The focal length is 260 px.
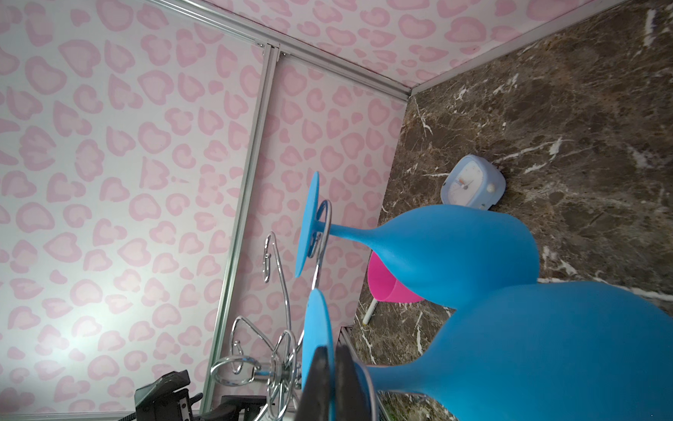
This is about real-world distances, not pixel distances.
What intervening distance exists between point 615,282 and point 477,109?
0.328 m

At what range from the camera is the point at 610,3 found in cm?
32.9

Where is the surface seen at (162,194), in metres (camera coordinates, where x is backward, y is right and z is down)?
(-0.655, -0.453, -0.038)

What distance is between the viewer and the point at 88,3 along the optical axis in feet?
1.821

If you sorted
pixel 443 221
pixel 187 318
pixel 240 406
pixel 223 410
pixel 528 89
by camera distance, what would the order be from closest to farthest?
pixel 443 221 < pixel 528 89 < pixel 223 410 < pixel 240 406 < pixel 187 318

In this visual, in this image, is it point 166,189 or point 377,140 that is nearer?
point 166,189

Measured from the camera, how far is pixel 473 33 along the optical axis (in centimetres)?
47.7

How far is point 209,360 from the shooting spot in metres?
0.753

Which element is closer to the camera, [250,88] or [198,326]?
[250,88]

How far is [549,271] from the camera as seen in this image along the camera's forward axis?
32.5 cm

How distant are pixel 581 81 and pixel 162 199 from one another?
840 mm

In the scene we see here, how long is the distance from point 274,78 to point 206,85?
171 mm

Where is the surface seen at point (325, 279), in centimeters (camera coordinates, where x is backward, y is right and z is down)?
(-82.5, -3.5, 20.9)

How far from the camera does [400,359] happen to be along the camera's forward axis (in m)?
0.554

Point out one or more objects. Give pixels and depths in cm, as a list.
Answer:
- small clock (472,181): 42.2 cm

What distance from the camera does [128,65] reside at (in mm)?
593

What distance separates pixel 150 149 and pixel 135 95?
0.394 feet

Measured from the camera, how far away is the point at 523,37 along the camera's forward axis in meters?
0.431
